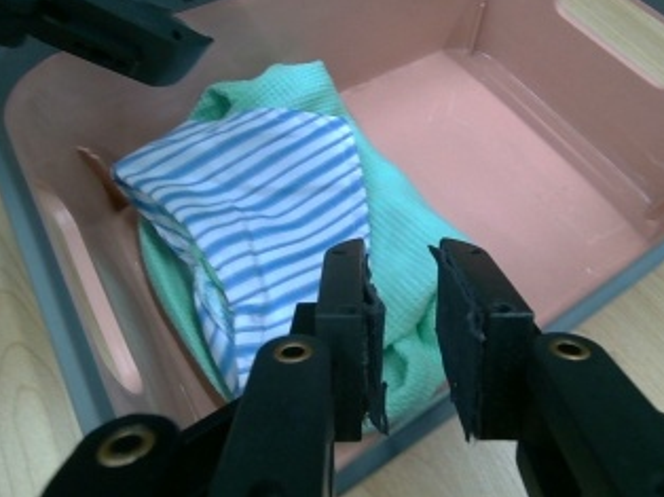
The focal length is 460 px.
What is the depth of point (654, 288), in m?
0.227
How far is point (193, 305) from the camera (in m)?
0.200
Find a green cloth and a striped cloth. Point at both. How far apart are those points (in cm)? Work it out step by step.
Green cloth: at (409, 229), depth ≈ 19.9 cm
Striped cloth: at (244, 187), depth ≈ 20.8 cm
Offset across the image ≈ 7.6 cm
Depth offset = 20.8 - 19.9 = 0.9 cm
Straight-line distance = √(offset across the image² + depth offset²) = √(7.6² + 0.9²) = 7.7 cm
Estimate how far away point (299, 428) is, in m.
0.055
